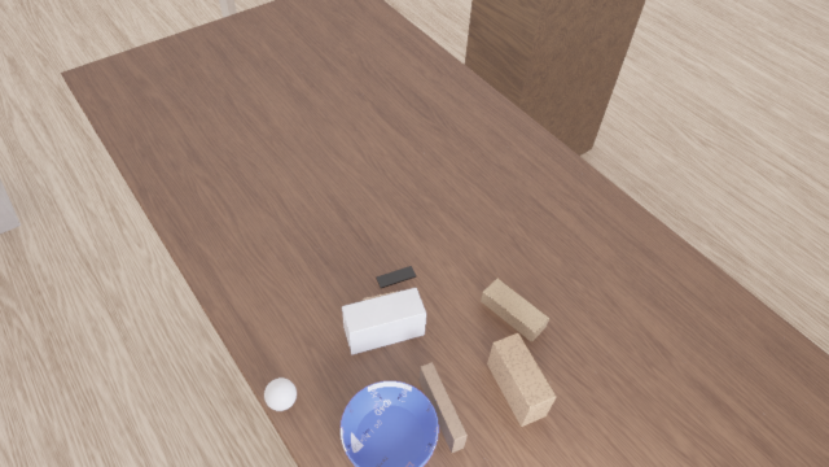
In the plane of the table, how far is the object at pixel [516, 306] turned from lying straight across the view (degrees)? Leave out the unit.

44

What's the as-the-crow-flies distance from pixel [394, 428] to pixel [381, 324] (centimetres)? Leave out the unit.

14

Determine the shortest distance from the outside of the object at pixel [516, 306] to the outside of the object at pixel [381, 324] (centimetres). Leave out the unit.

10

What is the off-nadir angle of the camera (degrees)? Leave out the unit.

38

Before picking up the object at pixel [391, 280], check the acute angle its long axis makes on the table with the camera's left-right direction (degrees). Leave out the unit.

23

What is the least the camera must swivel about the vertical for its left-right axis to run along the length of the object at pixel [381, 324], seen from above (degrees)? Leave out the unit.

18

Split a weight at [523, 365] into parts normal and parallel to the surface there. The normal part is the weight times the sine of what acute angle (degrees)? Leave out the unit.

90

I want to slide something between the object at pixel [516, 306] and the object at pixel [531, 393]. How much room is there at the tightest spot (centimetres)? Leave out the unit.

4

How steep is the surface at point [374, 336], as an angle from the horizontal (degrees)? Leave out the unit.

90

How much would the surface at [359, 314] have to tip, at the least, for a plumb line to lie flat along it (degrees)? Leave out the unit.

90

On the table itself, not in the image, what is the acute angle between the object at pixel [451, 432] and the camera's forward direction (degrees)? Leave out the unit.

25

